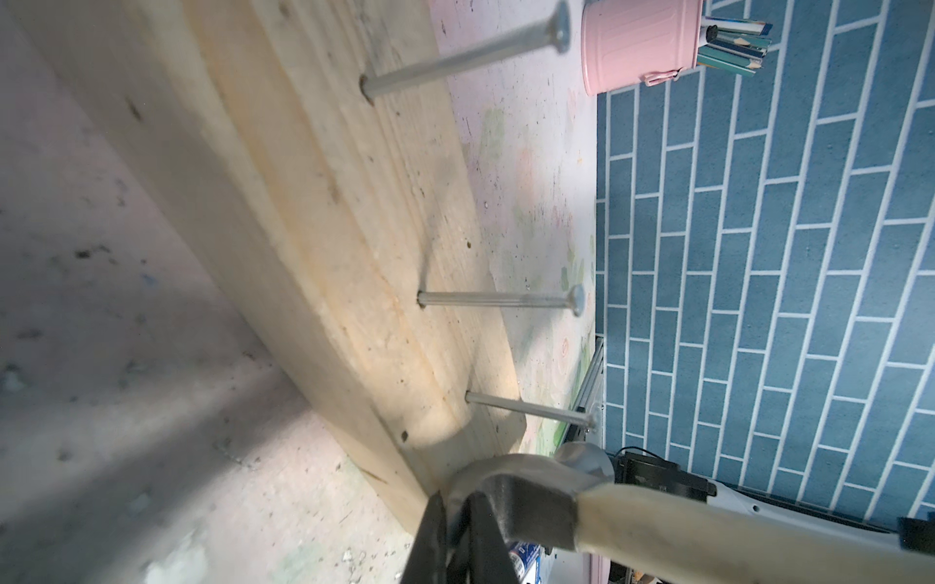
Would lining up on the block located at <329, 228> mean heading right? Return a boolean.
false
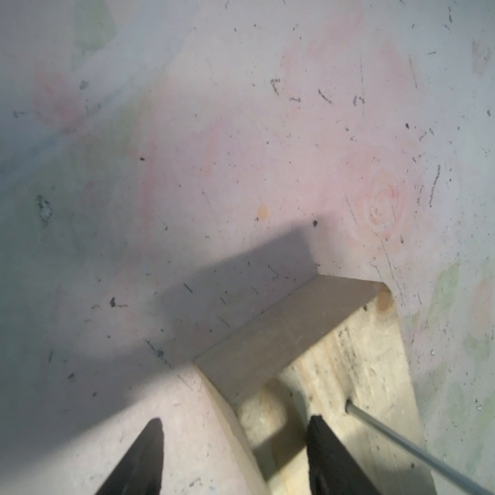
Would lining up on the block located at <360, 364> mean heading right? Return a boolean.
true
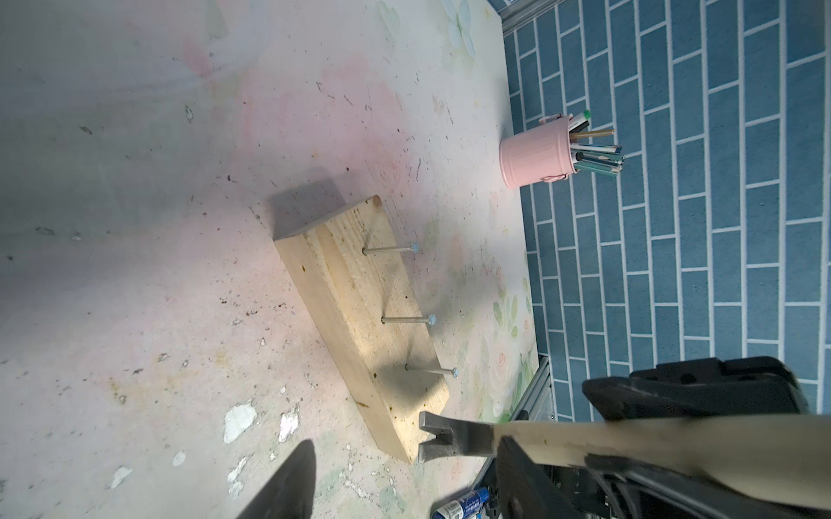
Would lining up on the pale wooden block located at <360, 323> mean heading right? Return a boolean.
false
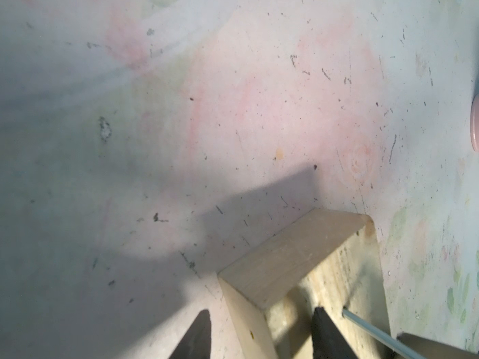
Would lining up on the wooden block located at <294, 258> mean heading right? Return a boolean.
true
